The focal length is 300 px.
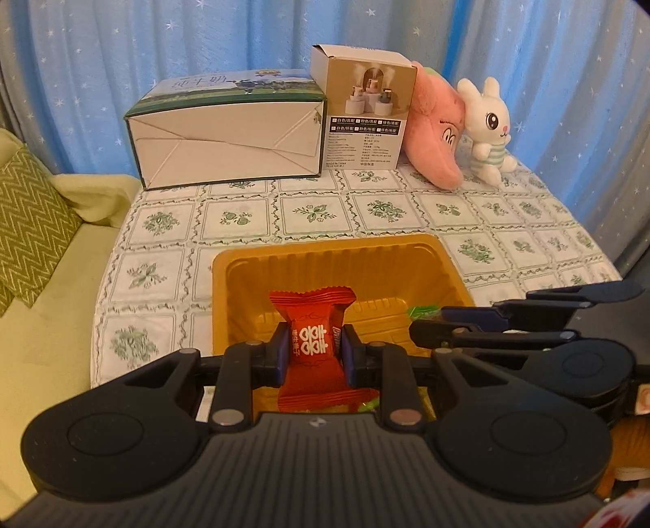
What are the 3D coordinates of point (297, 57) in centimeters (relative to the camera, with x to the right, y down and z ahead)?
(-4.6, -46.9, 60.5)

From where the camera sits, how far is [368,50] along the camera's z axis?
37.7cm

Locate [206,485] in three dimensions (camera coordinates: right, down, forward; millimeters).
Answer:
(-19, 40, 39)

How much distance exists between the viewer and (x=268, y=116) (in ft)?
1.19

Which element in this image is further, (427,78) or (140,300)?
(427,78)

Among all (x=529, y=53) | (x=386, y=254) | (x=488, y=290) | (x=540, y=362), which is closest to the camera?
(x=540, y=362)

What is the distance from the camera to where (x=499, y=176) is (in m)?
0.45

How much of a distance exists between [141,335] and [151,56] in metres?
0.71

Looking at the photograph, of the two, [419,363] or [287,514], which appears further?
[419,363]

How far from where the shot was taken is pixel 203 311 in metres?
0.28

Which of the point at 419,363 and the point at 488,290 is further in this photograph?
the point at 488,290

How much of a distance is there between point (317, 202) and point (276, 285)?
172 mm

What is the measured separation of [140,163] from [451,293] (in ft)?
1.38

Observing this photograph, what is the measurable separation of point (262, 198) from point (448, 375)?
365 millimetres

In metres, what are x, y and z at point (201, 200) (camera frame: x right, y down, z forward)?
(-0.159, -0.078, 0.392)

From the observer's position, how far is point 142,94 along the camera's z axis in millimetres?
648

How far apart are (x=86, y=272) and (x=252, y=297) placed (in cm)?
73.1

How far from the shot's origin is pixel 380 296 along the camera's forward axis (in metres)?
0.31

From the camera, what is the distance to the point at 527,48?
48.5cm

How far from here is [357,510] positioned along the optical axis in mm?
36

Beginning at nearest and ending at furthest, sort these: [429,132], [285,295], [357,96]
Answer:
1. [285,295]
2. [357,96]
3. [429,132]

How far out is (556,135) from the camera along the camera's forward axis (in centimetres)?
63.8

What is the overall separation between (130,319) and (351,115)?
0.39 m
